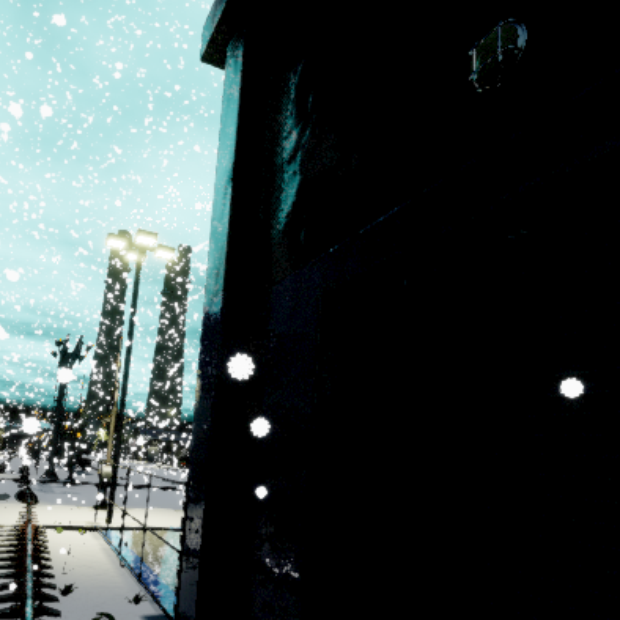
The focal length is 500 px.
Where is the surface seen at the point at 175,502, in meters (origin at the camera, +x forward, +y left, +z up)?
(26.33, 7.61, -10.78)

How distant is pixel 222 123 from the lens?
9.28m

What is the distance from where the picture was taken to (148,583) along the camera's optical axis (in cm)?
898

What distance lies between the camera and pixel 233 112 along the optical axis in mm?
8783

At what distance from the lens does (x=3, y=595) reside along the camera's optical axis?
679 cm

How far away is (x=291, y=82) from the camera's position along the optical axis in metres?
8.10

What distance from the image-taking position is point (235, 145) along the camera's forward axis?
8.40 meters

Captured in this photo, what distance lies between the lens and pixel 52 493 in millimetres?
25500

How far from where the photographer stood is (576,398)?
353 cm

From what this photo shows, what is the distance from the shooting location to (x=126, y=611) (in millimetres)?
7296

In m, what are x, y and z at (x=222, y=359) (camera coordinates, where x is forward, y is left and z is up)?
(7.35, 1.34, -0.75)
